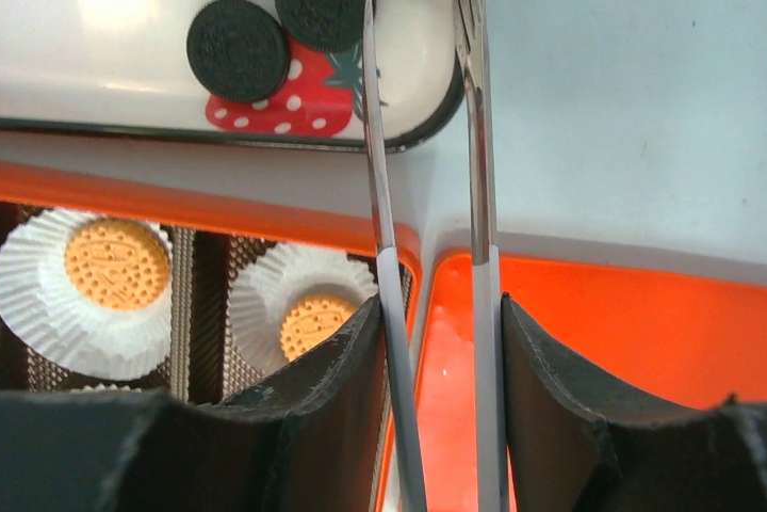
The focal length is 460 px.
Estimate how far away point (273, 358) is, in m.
0.248
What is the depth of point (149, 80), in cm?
22.2
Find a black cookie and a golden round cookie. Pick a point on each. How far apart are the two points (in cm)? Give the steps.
Black cookie: pixel (239, 52), depth: about 21.2 cm
Golden round cookie: pixel (320, 314), depth: about 24.5 cm
Offset in the image plane: about 12.9 cm
Depth offset = 24.5 - 21.2 = 3.3 cm
Total distance = sqrt(offset in the image plane^2 + depth offset^2) = sqrt(12.9^2 + 3.3^2) = 13.3 cm
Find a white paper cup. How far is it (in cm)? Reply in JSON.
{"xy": [107, 344], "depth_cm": 24.6}
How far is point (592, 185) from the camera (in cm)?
25.4
